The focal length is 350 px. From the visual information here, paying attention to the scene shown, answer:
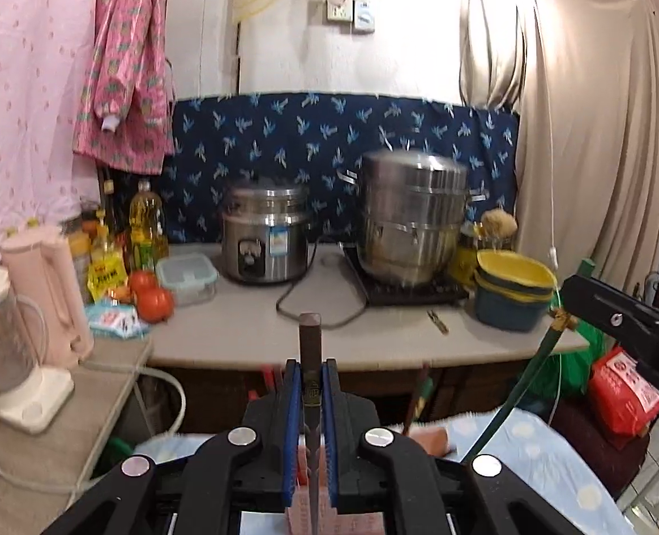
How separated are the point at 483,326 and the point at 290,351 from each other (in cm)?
48.7

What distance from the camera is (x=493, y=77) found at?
1011 millimetres

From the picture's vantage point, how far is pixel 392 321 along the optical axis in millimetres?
815

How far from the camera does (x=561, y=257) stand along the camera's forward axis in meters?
1.101

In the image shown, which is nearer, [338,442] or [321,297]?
[338,442]

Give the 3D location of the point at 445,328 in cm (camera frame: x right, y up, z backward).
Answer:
(28.1, -14.4, -79.6)

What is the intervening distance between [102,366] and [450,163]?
870 mm

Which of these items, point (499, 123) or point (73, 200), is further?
point (499, 123)

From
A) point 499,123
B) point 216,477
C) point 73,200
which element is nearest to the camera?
point 216,477

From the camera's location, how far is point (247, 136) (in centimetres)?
103.3

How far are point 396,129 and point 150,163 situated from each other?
2.592 feet

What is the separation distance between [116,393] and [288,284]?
56.4cm

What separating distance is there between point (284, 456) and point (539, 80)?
122.7cm

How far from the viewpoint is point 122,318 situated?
2.128ft

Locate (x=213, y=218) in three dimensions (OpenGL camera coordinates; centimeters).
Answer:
(-40.2, 17.5, -116.2)

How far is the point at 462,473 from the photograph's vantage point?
6.6 cm

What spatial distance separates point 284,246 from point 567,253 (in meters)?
1.033

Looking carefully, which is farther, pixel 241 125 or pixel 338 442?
pixel 241 125

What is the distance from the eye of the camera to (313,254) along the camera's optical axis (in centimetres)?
116.6

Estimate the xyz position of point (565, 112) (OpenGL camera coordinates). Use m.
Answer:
(0.797, 0.521, -0.884)

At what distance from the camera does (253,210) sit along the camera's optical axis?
852 mm

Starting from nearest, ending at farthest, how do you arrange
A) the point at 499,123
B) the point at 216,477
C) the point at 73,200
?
the point at 216,477, the point at 73,200, the point at 499,123

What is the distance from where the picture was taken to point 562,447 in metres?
0.430
